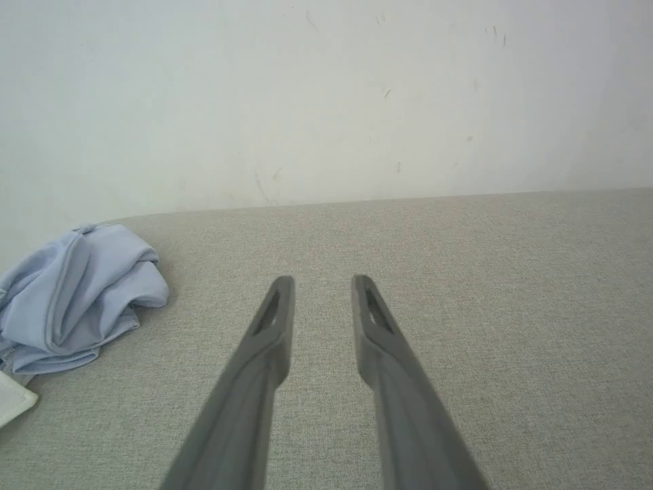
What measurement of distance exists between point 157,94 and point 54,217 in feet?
1.190

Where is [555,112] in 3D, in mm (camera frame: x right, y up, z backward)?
(405, 234, -568)

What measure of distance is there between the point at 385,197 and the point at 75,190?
0.602m

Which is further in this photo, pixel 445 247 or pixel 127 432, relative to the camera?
pixel 445 247

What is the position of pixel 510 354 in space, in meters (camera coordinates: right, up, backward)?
(0.139, -0.083, -0.251)

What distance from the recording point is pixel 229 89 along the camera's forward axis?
54.2 centimetres

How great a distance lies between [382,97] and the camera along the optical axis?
55.2cm

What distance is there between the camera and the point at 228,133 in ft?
1.921

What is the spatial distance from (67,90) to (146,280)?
0.447 m

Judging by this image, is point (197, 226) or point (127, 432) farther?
point (197, 226)

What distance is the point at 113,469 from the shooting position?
0.212 metres

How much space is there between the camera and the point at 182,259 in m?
0.386

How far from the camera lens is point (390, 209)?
1.499 ft

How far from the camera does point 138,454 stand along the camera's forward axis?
0.217 metres

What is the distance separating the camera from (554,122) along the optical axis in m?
0.580

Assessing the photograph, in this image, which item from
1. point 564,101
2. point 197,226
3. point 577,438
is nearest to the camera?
point 577,438

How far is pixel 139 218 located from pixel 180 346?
0.304 metres
